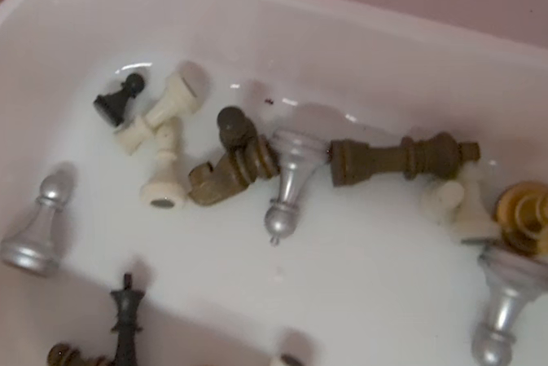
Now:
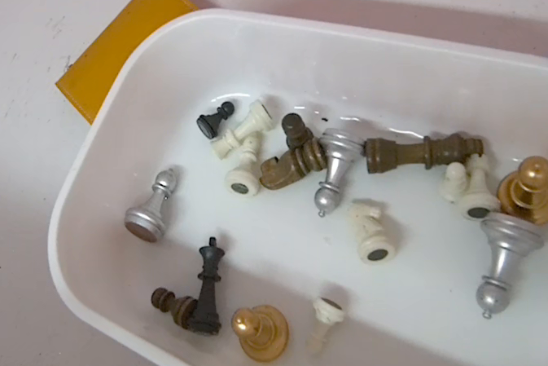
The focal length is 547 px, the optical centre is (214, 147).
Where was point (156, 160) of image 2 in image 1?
[38, 159]
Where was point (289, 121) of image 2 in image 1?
[227, 117]
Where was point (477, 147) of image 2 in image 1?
[473, 154]
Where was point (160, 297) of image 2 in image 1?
[60, 357]
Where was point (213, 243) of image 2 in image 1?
[129, 283]
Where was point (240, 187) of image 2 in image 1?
[162, 202]
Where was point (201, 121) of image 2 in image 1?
[99, 103]
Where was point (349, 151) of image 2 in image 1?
[309, 160]
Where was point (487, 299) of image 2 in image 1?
[487, 355]
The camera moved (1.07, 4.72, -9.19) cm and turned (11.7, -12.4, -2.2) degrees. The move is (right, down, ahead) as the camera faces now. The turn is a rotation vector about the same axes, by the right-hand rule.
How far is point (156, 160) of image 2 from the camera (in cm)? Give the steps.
Match in image 1: (38, 159)
Lens distortion: small
Without the rotation = (38, 159) rotated by (-11.7, 12.4, 2.2) degrees = (157, 266)
Shift in y = 266 - 160 = 106 px
Pixels from centre = 266 - 147 = 119 px
Depth = (focal length * move down - pixels from centre * move ahead) / shift = (547 * 4.72 - 119 * (-9.19)) / 106 = (2581.84 - (-1093.61)) / 106 = 3675.45 / 106 = 34.7 cm
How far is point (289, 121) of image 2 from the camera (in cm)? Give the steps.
Match in image 1: (227, 117)
Lens distortion: small
Without the rotation = (227, 117) rotated by (-11.7, 12.4, 2.2) degrees = (348, 233)
Shift in y = 233 - 121 = 112 px
Pixels from centre = 233 - 147 = 86 px
Depth = (focal length * move down - pixels from centre * move ahead) / shift = (547 * 4.72 - 86 * (-9.19)) / 112 = (2581.84 - (-790.34)) / 112 = 3372.18 / 112 = 30.1 cm
